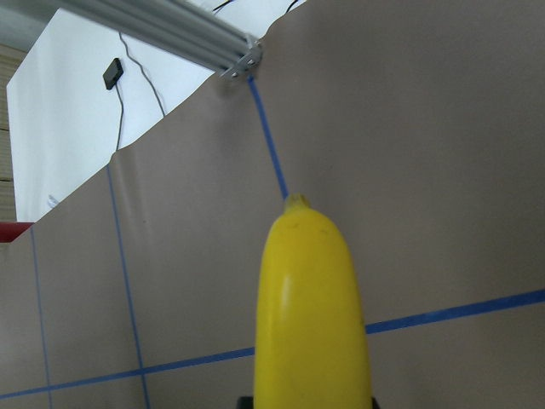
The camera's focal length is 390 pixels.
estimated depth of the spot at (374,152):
17.0 inches
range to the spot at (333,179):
18.2 inches
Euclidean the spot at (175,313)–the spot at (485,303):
17.9 inches
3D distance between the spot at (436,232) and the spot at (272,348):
12.5 inches
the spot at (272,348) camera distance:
4.4 inches
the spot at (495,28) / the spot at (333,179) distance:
8.4 inches
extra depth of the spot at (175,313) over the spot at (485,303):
10.9 inches
